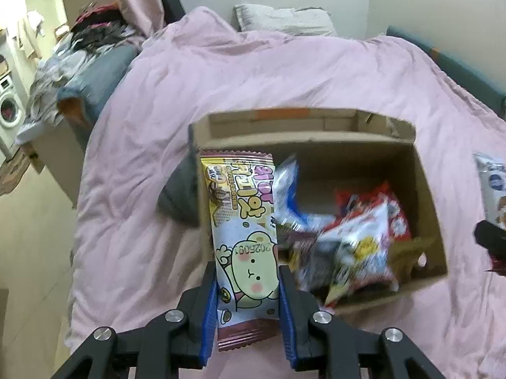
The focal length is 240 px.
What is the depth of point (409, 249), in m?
0.219
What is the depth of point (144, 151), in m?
0.437
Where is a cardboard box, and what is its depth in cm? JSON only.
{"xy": [348, 149], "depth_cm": 27.2}
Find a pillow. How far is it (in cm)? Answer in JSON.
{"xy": [253, 16], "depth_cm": 109.6}
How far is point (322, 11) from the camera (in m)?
1.134
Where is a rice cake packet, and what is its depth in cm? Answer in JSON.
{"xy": [240, 179], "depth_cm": 11.2}
